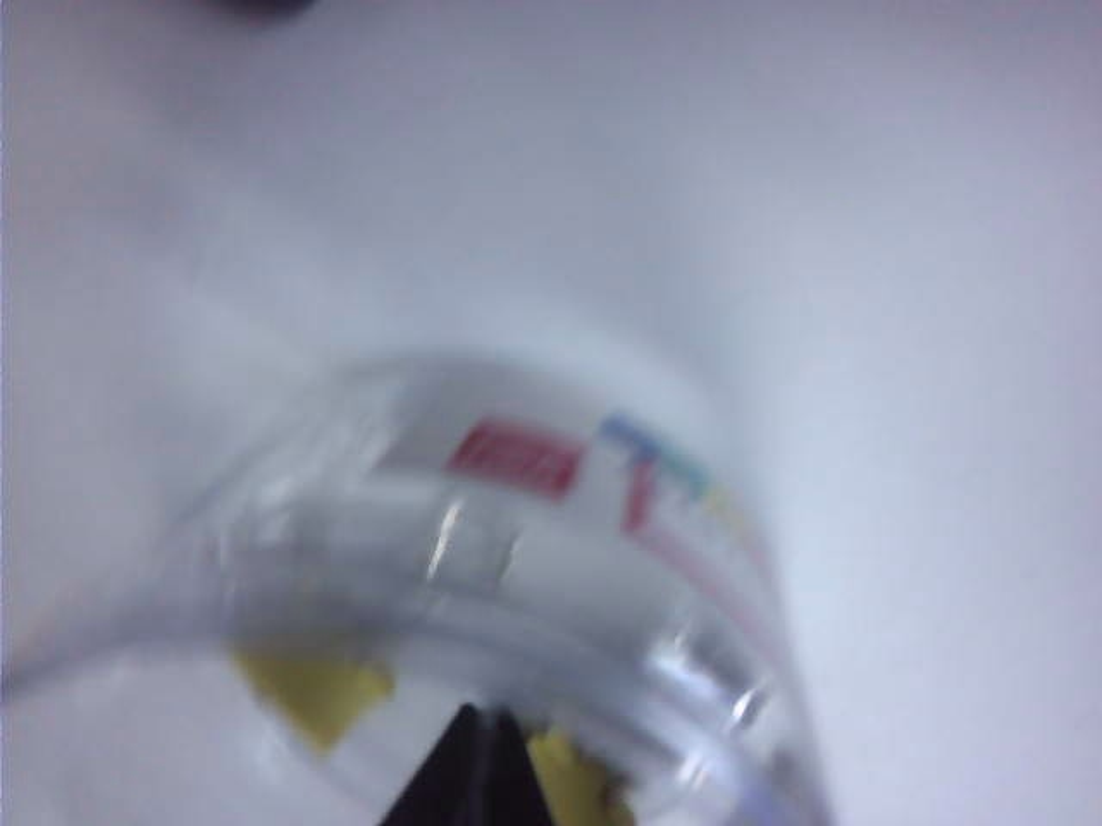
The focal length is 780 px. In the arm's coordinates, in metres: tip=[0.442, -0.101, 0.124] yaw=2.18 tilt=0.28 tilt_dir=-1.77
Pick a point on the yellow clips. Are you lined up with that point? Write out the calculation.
Yellow clips: at (317, 692)
Where the gripper would land: (522, 652)
Gap right in the picture ≈ -0.038 m
Gap up in the picture ≈ -0.021 m
Picture right, in the arm's axes = (cos(yaw), sin(yaw)) = (cos(2.18), sin(2.18)) = (-0.572, 0.820)
Picture up, in the arm's axes = (-sin(yaw), cos(yaw)) = (-0.820, -0.572)
Move = gap right * picture right + gap up * picture up = -0.038 * (-0.572, 0.820) + (-0.021) * (-0.820, -0.572) = (0.039, -0.019) m
Target = tip + move = (0.442, -0.101) + (0.039, -0.019) = (0.481, -0.120) m
Distance to move = sqrt(0.039^2 + (-0.019)^2) = 0.043 m
Lined up (within 0.02 m)? 0.043 >= 0.02, so no
